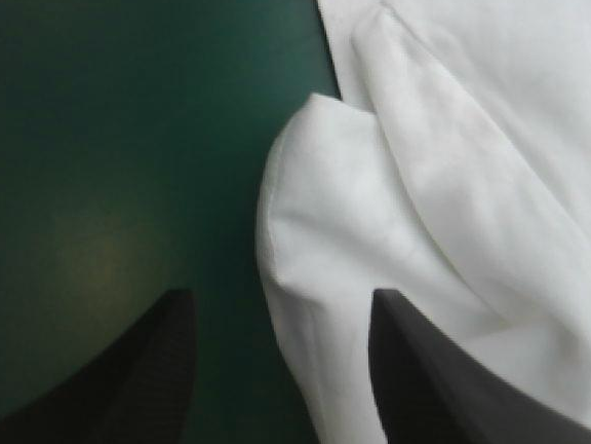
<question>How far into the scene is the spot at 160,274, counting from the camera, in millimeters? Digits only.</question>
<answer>168</answer>
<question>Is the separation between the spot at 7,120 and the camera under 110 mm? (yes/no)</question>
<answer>No.</answer>
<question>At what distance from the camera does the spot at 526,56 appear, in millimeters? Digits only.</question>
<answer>158</answer>
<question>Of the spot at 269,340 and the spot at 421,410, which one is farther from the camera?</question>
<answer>spot at 269,340</answer>
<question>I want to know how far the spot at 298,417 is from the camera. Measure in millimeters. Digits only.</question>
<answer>174</answer>
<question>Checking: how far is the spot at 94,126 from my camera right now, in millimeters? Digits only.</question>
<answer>162</answer>
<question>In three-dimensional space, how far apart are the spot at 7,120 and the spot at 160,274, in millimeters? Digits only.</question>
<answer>70</answer>
